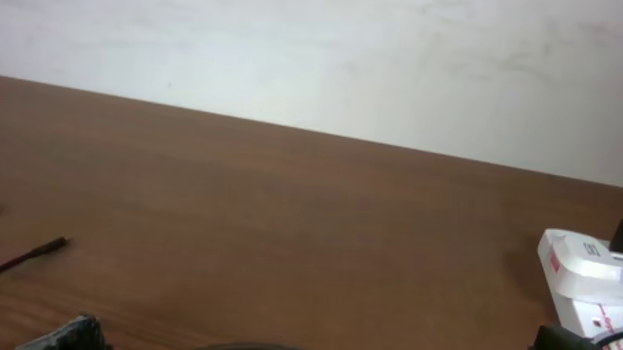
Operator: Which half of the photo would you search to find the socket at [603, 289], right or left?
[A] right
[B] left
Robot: A
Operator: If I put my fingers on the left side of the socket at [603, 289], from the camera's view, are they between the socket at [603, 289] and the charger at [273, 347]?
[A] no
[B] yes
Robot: B
